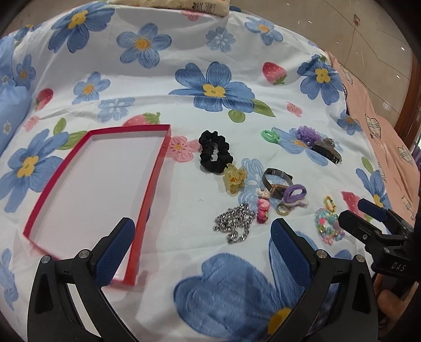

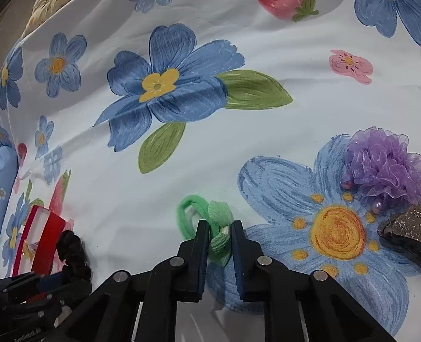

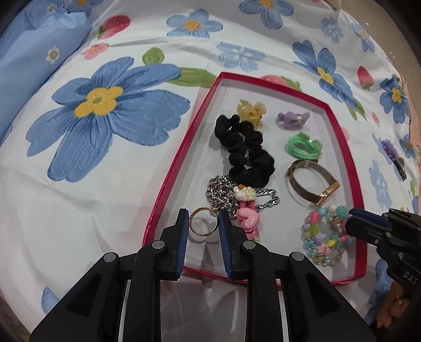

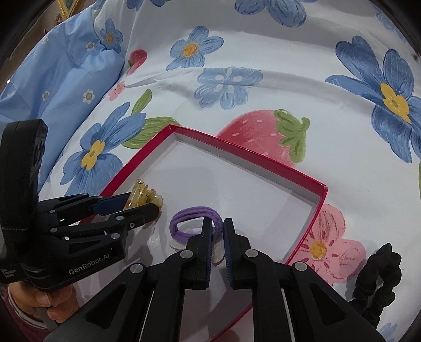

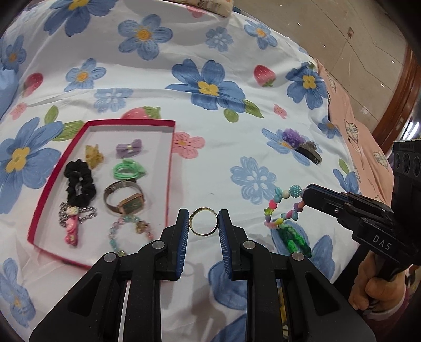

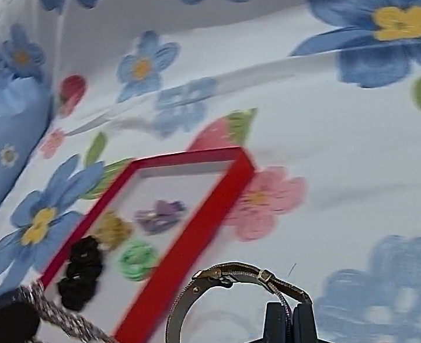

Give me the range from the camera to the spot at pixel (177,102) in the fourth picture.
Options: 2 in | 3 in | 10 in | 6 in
10 in
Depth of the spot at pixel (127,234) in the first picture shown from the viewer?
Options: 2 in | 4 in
4 in
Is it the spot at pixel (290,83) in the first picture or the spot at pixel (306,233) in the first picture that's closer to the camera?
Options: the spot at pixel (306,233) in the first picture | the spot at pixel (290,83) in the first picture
the spot at pixel (306,233) in the first picture
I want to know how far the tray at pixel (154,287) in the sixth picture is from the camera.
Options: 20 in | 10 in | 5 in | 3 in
10 in
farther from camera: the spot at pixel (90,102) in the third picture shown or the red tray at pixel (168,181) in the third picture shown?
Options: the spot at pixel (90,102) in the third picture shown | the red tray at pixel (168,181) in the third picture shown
the spot at pixel (90,102) in the third picture shown
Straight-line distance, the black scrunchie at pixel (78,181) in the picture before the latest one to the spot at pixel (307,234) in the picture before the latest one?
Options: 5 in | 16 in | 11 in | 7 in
16 in
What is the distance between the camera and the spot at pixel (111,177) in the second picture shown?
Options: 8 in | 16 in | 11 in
8 in
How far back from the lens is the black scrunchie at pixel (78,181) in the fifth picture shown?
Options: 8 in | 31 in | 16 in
8 in
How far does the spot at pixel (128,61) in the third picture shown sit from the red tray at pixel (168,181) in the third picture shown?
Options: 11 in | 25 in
11 in
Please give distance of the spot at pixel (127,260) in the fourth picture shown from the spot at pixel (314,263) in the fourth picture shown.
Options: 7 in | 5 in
7 in
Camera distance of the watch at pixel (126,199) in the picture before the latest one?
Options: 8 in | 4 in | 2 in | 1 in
8 in
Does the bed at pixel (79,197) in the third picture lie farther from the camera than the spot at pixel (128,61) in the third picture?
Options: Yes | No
No
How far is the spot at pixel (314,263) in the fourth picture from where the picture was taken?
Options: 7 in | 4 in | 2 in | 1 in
4 in
